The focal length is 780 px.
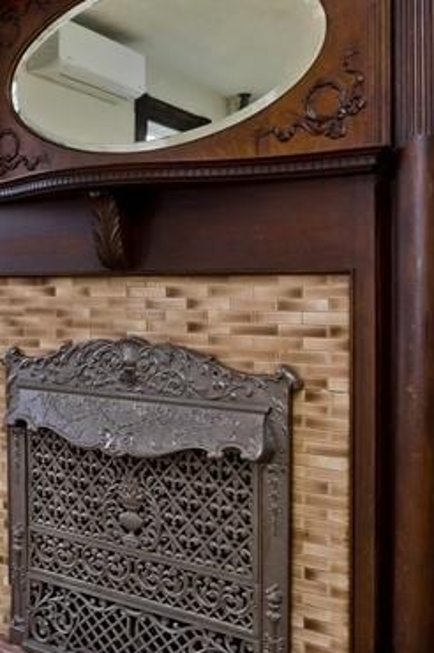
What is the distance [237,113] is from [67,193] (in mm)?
471

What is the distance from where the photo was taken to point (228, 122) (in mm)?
1875

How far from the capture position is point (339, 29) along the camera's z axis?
5.80 ft

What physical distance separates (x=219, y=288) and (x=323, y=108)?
0.48 metres

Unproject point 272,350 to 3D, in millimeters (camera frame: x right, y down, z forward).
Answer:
(127, 55, 1862)

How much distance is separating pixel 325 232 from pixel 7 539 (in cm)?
132

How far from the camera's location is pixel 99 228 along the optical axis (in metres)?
1.97

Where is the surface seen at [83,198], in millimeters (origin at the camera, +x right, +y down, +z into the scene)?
(-360, -345, 2057)

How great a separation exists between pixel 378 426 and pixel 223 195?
65 centimetres

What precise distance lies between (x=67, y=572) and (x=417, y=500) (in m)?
1.02

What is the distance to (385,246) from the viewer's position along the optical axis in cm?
175

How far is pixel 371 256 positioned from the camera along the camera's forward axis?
173 cm

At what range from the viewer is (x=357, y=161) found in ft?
5.46

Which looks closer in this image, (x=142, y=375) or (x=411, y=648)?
(x=411, y=648)

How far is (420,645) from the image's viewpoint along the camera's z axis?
1.68 metres

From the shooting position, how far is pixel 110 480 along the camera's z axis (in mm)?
2083

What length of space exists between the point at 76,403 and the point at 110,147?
2.29ft

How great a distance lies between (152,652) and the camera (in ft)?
6.64

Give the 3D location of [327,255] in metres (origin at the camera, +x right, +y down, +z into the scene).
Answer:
(0.24, -0.16, 1.78)
